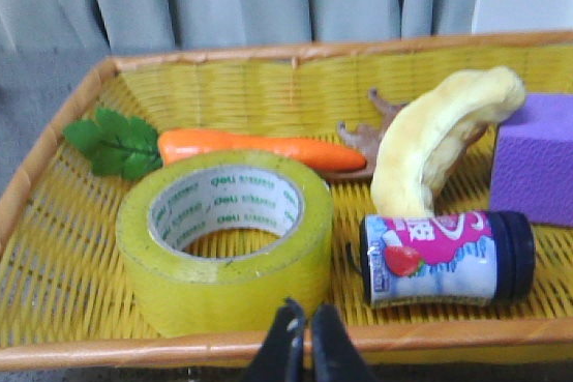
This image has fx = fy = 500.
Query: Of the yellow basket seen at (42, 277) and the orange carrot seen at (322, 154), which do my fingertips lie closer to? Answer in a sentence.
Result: Among the yellow basket seen at (42, 277) and the orange carrot seen at (322, 154), the end effector's fingertips are closer to the yellow basket.
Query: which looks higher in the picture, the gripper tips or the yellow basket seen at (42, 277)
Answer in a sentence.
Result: The yellow basket seen at (42, 277) is higher in the picture.
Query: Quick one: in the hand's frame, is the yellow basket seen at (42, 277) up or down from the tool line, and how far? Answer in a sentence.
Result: The gripper's vertical error to the yellow basket seen at (42, 277), expressed in its own frame, is 5.3cm down.
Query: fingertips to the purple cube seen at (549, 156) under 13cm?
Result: No
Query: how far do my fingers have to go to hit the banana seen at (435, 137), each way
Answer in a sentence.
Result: For the jaws to reach the banana seen at (435, 137), they need to travel 8.1cm to the right, 0.1cm up and 20.1cm forward.
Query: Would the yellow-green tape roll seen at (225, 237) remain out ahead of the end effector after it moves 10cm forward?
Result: Yes
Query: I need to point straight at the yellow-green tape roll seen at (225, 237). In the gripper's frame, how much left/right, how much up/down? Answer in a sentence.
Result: The sideways and vertical offset from the gripper's axis to the yellow-green tape roll seen at (225, 237) is 4.8cm to the left and 6.2cm down.
